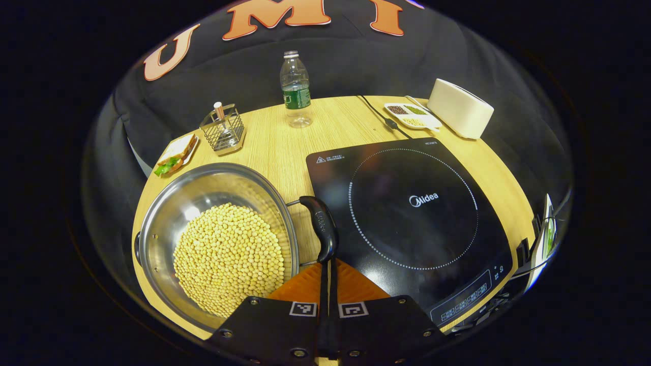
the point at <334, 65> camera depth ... 40.0 cm
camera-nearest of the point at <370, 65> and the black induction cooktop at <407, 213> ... the black induction cooktop at <407, 213>
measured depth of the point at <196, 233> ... 18.4 cm
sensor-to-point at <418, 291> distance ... 11.4 cm
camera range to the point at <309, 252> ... 19.3 cm
